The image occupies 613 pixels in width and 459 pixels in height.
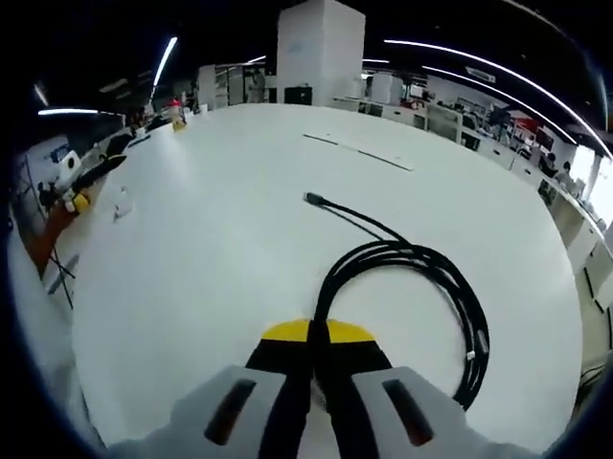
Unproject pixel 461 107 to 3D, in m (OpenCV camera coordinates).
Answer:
(4.145, -3.636, 3.854)

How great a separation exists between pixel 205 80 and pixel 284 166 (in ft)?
23.057

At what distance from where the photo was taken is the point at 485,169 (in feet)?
1.522

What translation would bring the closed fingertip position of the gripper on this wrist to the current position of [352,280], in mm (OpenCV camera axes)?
(18, -16, 34)

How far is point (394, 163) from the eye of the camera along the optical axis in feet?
1.212

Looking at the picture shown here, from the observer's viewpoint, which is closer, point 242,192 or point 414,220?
point 414,220

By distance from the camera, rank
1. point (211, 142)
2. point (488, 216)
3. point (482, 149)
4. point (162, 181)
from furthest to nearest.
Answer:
1. point (482, 149)
2. point (211, 142)
3. point (162, 181)
4. point (488, 216)

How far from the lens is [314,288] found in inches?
6.11

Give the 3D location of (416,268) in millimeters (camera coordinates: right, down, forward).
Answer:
(91, 33, 170)

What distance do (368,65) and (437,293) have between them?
6338 mm

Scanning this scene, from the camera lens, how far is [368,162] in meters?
0.364

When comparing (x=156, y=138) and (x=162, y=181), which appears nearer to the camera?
(x=162, y=181)

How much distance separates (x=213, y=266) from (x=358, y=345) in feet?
0.468

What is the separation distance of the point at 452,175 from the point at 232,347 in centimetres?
48.6

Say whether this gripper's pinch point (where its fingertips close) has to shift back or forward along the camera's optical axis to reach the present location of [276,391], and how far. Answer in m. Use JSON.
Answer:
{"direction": "back", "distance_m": 0.078}

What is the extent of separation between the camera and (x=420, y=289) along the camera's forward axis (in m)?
0.154

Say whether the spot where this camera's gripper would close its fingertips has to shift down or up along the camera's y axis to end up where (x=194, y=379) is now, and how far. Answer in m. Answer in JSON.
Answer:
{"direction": "down", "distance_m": 0.043}

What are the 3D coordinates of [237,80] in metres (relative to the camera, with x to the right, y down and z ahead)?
(-2.458, -4.666, 4.493)

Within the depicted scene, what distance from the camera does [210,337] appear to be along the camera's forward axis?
11.6 cm

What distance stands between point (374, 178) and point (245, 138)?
0.385 meters

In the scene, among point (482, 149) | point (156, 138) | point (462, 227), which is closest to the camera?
point (462, 227)

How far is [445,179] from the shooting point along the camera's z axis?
0.340 metres

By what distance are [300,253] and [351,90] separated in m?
2.953

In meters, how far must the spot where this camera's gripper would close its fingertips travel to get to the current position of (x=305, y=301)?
0.027

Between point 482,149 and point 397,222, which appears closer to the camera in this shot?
point 397,222

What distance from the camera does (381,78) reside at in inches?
72.39

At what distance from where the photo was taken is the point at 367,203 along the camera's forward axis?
25.0 centimetres
